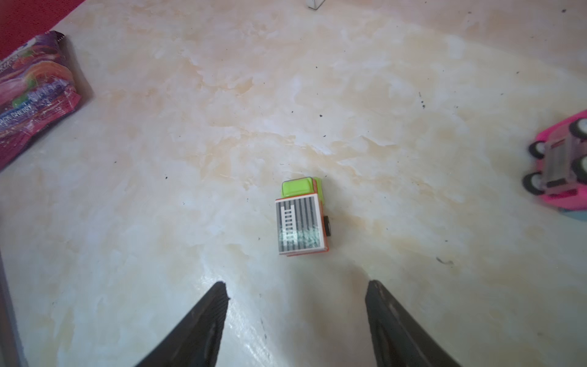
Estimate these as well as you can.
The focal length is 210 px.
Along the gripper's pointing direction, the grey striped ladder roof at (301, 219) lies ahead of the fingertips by 31 millimeters.
